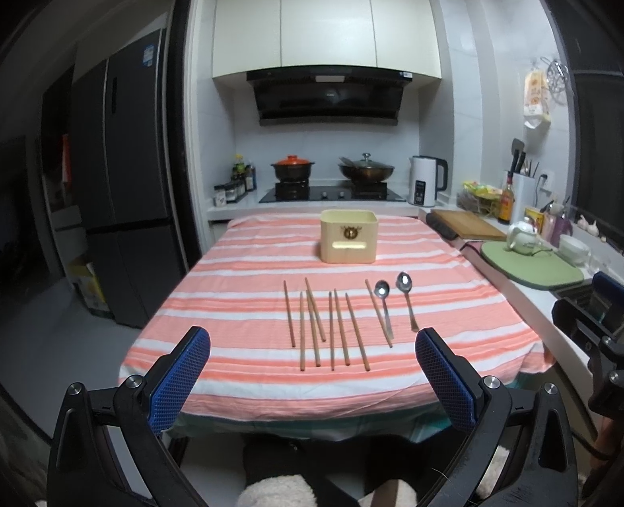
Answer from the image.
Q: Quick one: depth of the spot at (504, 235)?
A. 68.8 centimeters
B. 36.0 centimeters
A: A.
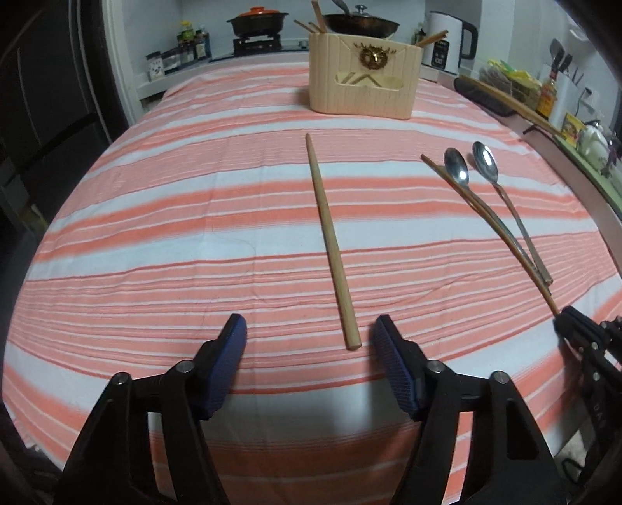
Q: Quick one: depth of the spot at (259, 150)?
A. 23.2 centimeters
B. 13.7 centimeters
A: A.
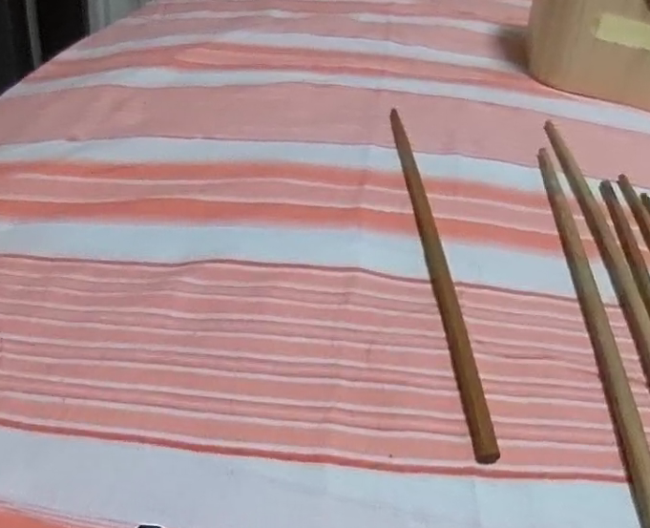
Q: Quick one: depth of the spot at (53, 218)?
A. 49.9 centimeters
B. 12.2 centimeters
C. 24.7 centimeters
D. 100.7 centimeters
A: C.
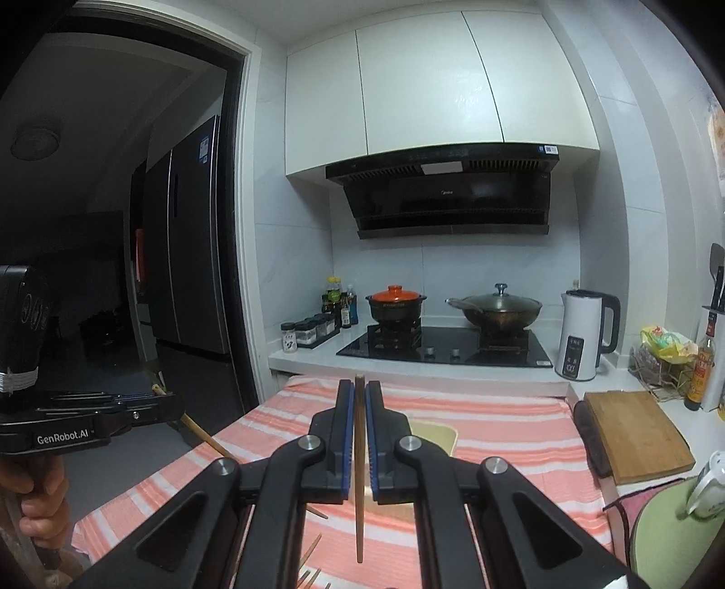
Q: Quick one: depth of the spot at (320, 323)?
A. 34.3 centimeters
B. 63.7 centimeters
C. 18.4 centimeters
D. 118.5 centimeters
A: D.
